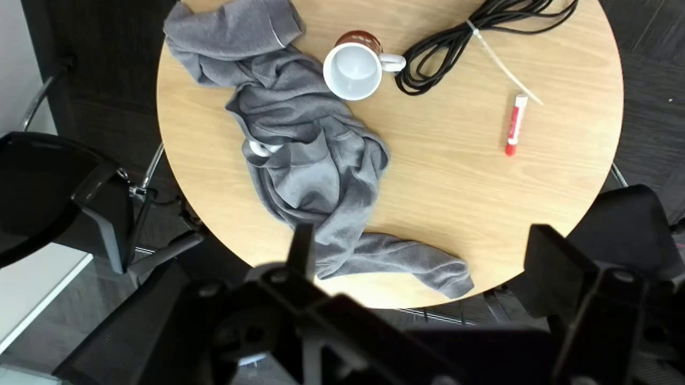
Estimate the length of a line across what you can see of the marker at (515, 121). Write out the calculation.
Real span ≈ 11.7 cm
Edges: (508, 155), (522, 94)
Span in the image = √((522 - 508)² + (155 - 94)²) = 63 px
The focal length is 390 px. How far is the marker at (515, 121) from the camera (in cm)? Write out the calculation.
Distance from the camera = focal length × real span / span in the image = 390 × 11.7 / 63 = 72.4 cm
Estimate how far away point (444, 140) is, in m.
0.768
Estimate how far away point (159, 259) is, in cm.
120.9
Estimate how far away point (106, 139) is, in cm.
172.1
